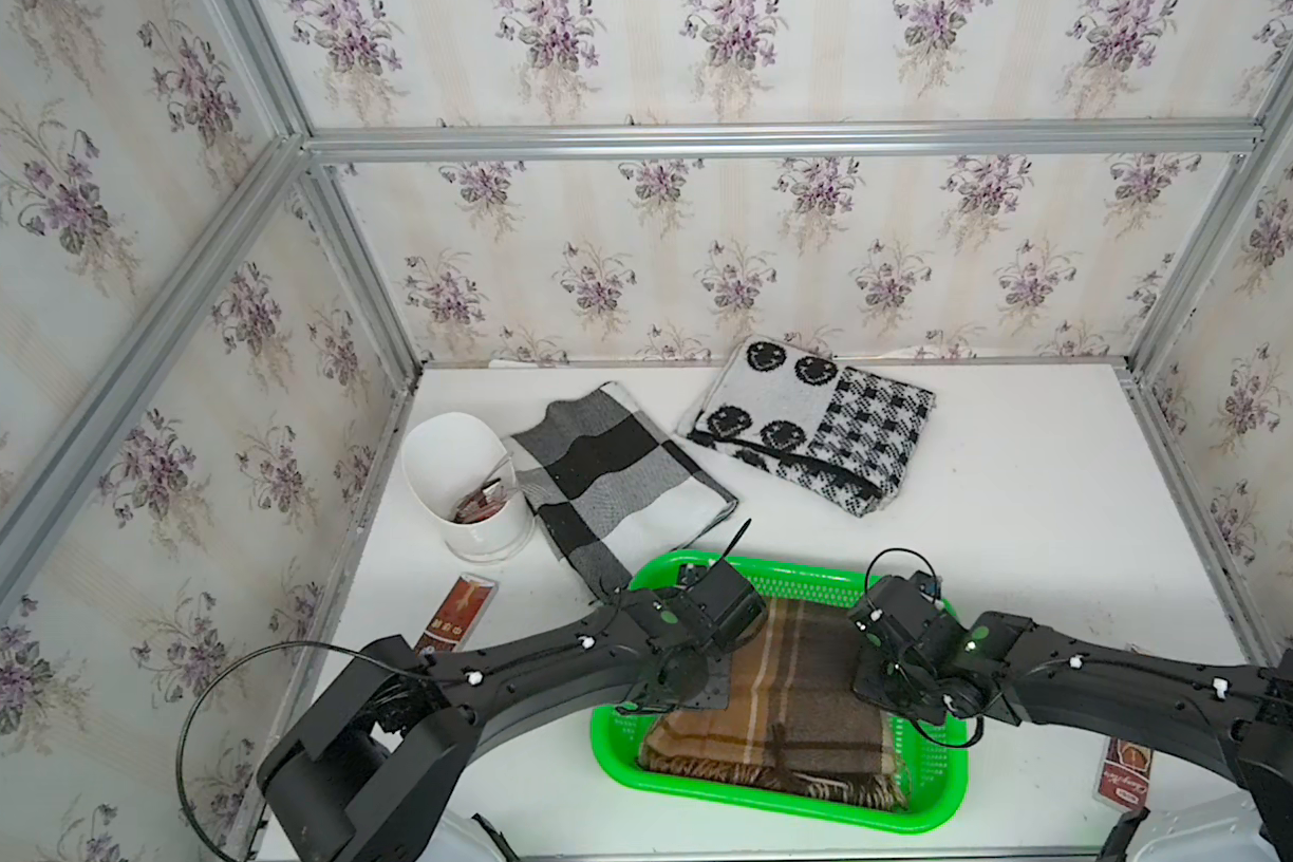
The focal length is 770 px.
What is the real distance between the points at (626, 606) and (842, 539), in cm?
48.0
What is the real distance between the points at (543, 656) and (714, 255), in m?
0.736
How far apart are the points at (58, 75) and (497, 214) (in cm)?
48.0
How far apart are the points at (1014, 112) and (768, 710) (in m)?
0.788
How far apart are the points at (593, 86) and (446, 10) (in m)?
0.175
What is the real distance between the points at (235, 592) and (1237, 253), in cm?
132.9
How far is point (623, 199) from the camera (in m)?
1.058
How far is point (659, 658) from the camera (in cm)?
60.4
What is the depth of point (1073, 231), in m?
1.109
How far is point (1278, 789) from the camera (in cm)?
42.7
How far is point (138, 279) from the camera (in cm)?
73.5
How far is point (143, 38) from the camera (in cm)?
73.4
